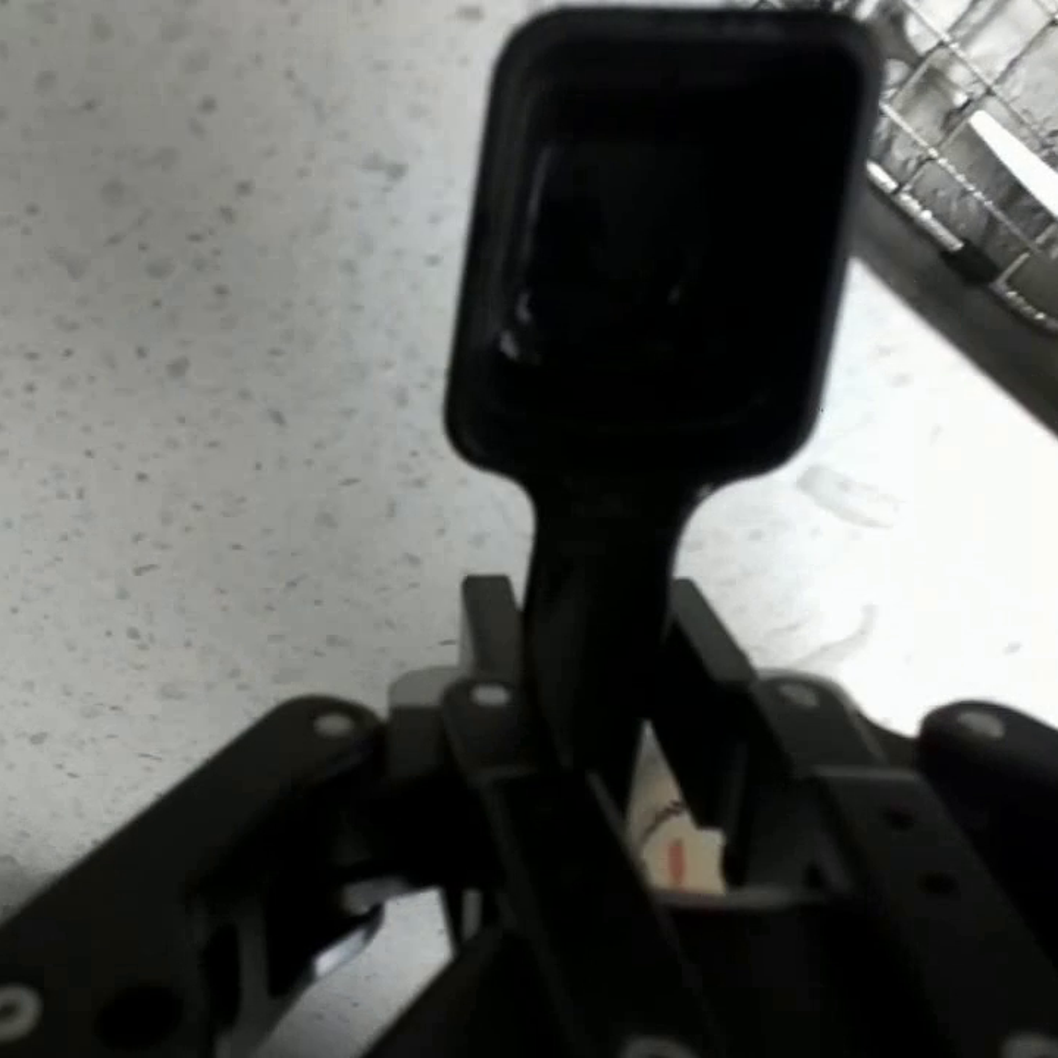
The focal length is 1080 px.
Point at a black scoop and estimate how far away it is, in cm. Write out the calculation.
Pixel: (666, 244)
Edge pixels: (452, 354), (815, 415)
Size in the image = sqrt((815 - 452)^2 + (415 - 354)^2) = 368 px
Actual size ≈ 4.4 cm
Depth = focal length * actual size / size in the image = 1080 * 4.4 / 368 = 12.9 cm
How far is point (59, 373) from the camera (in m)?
0.192
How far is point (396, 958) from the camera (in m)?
0.292
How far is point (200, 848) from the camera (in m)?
0.099
